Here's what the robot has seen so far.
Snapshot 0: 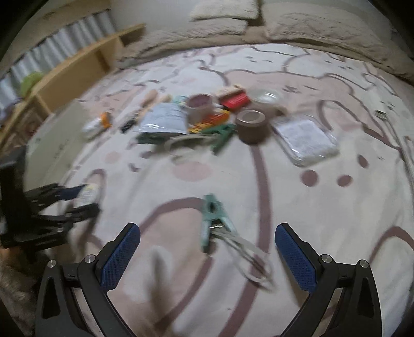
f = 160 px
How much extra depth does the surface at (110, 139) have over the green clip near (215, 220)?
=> 6.0 inches
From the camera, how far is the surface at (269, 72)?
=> 11.7 inches
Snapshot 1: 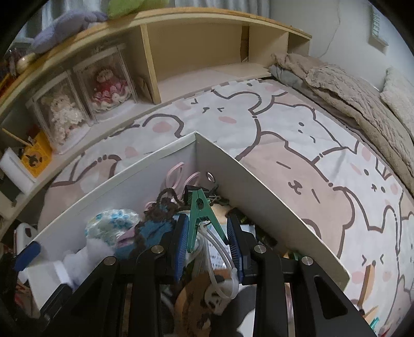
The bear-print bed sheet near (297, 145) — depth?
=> 14.2 inches
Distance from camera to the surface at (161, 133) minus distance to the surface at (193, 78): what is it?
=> -7.3 inches
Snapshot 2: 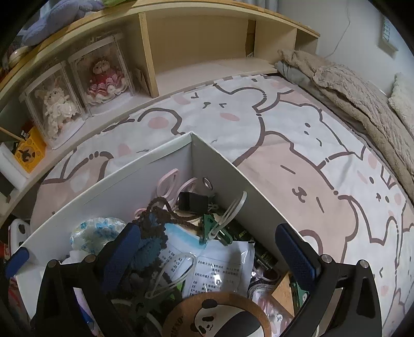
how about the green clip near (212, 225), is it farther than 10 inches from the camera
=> No
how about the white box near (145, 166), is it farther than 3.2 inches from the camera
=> Yes
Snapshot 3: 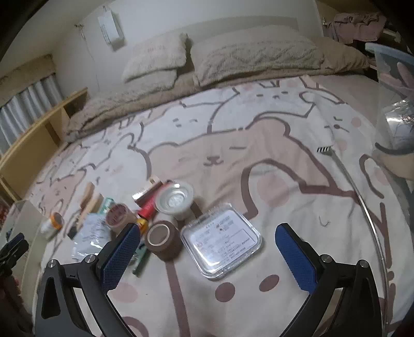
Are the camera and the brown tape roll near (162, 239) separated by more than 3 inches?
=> Yes
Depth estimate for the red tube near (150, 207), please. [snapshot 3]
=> 8.6 inches
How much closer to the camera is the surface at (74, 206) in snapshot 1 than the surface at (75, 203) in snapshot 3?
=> 7.2 inches
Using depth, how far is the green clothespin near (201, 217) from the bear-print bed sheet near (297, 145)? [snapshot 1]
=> 14.1 inches
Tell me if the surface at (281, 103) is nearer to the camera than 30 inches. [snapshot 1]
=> Yes
